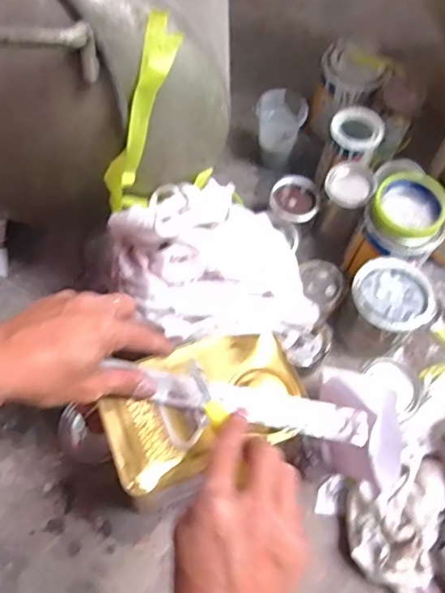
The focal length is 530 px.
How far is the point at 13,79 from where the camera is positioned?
0.434 m

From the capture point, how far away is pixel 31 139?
0.499m

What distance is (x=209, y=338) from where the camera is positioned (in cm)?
47.0

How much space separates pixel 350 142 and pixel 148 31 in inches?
16.81

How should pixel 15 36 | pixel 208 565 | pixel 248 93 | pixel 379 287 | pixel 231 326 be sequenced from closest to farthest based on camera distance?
pixel 208 565 → pixel 15 36 → pixel 231 326 → pixel 379 287 → pixel 248 93

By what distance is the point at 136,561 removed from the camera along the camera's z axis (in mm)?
615

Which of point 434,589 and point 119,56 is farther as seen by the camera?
point 434,589

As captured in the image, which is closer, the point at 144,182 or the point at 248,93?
the point at 144,182

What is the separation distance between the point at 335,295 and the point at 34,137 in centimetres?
42.2

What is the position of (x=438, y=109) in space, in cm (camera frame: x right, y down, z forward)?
(41.7, -36.1, 104.2)

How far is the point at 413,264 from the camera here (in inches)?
27.57

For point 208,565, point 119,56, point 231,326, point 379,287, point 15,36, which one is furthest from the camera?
point 379,287

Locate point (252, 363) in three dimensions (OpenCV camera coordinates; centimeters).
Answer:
(2.7, 5.9, 46.7)

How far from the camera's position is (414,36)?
1.011 m

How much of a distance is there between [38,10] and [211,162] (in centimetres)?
22.2

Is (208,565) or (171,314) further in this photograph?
(171,314)

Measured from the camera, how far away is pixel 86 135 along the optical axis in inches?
19.17

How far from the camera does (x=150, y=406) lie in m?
0.443

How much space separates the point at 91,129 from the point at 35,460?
42.3 cm

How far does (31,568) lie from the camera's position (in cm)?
61.3

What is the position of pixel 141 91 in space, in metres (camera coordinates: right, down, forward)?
(-0.068, -0.171, 0.444)

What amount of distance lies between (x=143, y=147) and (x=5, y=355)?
237 millimetres

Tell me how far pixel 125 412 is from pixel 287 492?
0.157 meters
